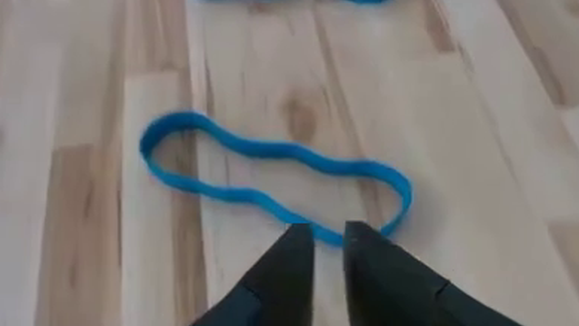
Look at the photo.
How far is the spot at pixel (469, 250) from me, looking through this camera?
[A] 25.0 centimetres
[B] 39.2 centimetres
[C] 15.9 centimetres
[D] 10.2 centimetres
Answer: A
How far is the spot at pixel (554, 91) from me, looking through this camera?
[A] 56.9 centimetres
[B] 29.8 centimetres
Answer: B
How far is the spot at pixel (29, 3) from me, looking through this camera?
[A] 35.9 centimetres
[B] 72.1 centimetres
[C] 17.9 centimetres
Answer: A
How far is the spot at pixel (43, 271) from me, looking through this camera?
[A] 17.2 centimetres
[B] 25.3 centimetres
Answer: B
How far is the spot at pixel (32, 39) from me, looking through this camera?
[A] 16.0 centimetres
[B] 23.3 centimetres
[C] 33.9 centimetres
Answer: C
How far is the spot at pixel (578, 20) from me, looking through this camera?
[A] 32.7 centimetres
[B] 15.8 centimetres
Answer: A
